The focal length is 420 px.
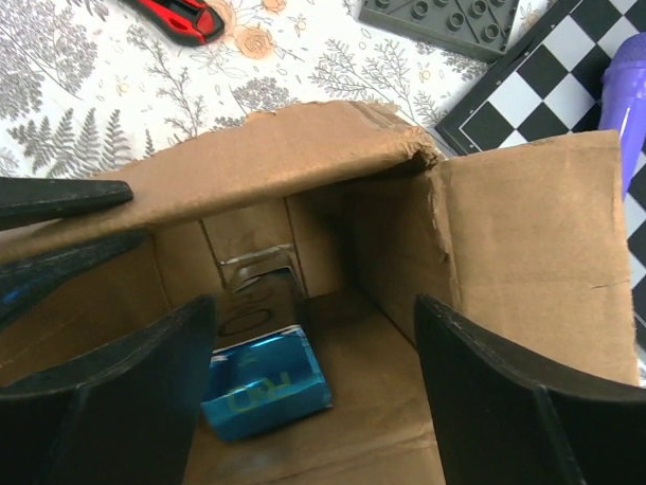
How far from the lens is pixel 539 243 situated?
13.5 centimetres

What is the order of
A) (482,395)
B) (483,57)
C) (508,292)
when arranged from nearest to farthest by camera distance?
(482,395), (508,292), (483,57)

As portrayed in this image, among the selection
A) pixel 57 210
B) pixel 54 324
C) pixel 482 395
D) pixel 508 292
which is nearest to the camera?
pixel 482 395

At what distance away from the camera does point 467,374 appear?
97 millimetres

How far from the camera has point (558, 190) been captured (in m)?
0.131

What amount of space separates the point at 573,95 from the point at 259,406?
14.57 inches

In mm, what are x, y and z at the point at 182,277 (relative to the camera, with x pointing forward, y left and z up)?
(344, 117, -30)

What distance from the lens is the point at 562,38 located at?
1.187 feet

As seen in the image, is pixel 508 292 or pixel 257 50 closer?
pixel 508 292

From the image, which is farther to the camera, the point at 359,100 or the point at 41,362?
the point at 359,100

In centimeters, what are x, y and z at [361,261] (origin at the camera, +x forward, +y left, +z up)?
(30.7, -2.8, -1.4)

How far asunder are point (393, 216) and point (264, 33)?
0.240 meters

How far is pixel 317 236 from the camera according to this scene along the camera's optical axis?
0.344 m

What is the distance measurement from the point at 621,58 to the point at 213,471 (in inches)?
16.11

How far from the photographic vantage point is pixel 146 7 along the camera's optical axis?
332 millimetres

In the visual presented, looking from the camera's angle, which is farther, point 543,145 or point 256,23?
point 256,23

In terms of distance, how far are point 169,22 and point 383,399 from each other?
325mm

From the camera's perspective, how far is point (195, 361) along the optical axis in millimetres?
122

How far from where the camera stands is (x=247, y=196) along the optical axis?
0.138 meters

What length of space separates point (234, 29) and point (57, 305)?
0.275 m

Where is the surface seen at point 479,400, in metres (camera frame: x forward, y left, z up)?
(0.089, -0.034, -0.034)

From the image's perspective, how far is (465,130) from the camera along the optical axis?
354 mm

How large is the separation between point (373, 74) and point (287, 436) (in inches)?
12.13
